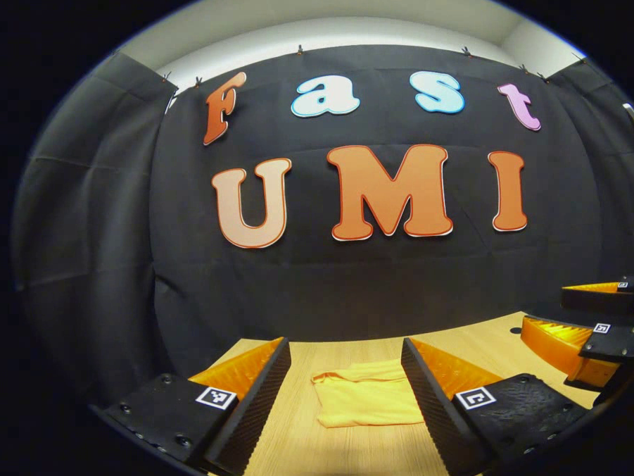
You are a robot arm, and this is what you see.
Tell me the distance from the viewpoint to the spot at pixel 324,255.
1: 0.422 m 2: 0.665 m

2: 0.665 m

Looking at this photo, what's the depth of the spot at pixel 243,99?
1: 0.390 m 2: 0.668 m

2: 0.668 m

Distance from the spot at pixel 466,94 to the spot at pixel 348,89?
1: 0.148 m 2: 0.472 m 3: 0.083 m 4: 0.264 m

2: 0.472 m

how about the spot at pixel 348,89, is it farther than 1 m from the camera
1: Yes 2: No

2: No

For this image, determine the depth of the spot at pixel 466,94.
1: 0.560 m 2: 0.318 m

1: 0.560 m

i need the depth for the spot at pixel 238,364
1: 0.255 m 2: 0.102 m 3: 0.064 m 4: 0.161 m

2: 0.102 m

